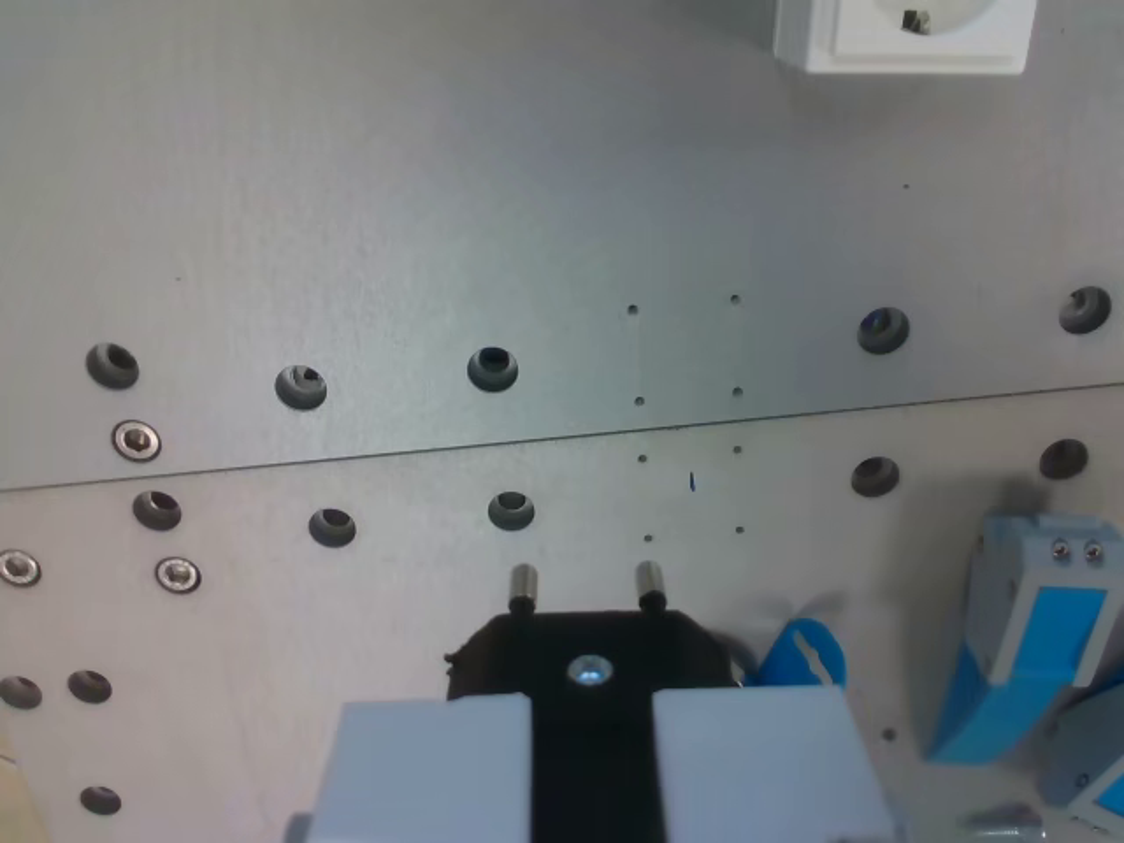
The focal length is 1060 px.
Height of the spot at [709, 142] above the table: 0 inches.
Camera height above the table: 14 inches.
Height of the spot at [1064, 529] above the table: 1 inch.
